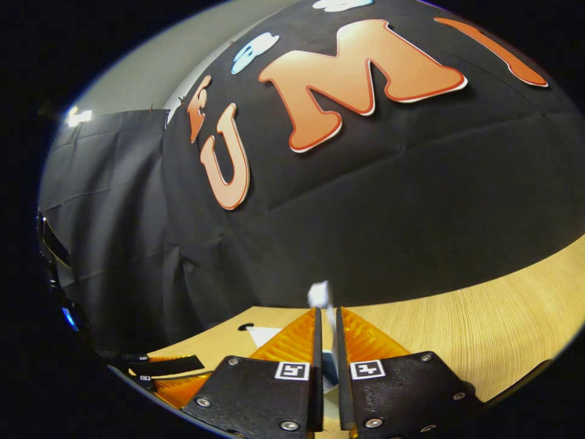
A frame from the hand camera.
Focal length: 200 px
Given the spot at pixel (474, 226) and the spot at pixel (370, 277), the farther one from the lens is the spot at pixel (370, 277).
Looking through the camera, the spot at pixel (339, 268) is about 0.372 m away.
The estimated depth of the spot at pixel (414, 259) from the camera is 0.273 m.
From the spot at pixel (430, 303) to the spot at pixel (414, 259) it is 0.106 m.
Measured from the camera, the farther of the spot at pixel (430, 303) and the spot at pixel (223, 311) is the spot at pixel (223, 311).
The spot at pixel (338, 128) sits 0.295 m from the camera.
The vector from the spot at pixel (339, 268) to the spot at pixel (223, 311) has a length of 0.595 m.
